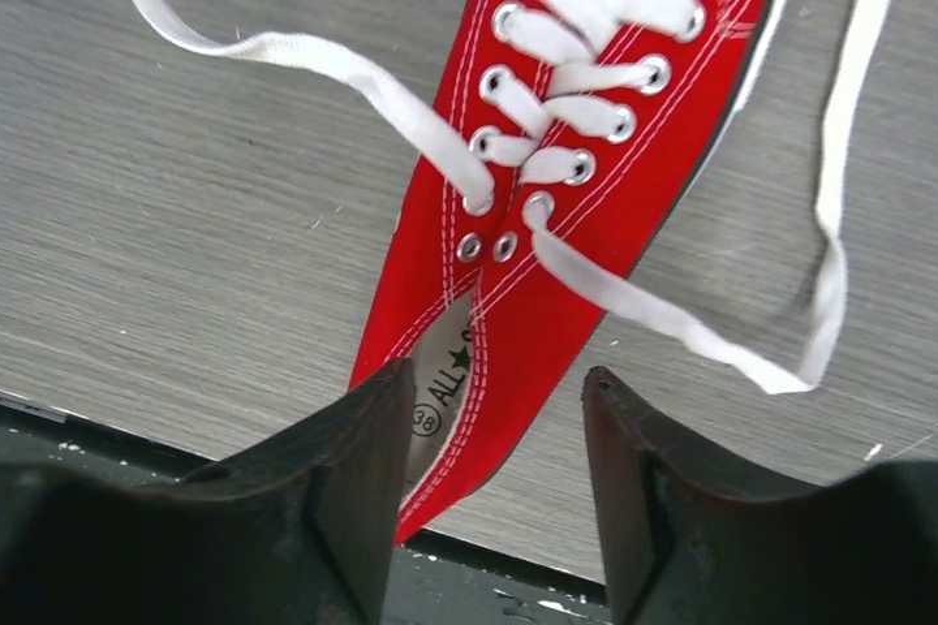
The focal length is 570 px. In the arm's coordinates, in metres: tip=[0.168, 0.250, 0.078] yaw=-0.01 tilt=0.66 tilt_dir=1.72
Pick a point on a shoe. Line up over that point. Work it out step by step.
Shoe: at (596, 87)
Where the gripper would land: (506, 356)
Error right in the image: about 0.023 m
Error up in the image: about 0.075 m
Image right, in the arm's axes = (cos(yaw), sin(yaw)) = (cos(-0.01), sin(-0.01)) = (1.000, -0.010)
Image up, in the arm's axes = (-sin(yaw), cos(yaw)) = (0.010, 1.000)
Move = error right * image right + error up * image up = 0.023 * (1.000, -0.010) + 0.075 * (0.010, 1.000) = (0.024, 0.075) m
Goal = tip + move = (0.168, 0.250) + (0.024, 0.075) = (0.192, 0.325) m
Distance to move = sqrt(0.024^2 + 0.075^2) = 0.079 m
Already lined up (within 0.02 m)? 0.079 >= 0.02, so no
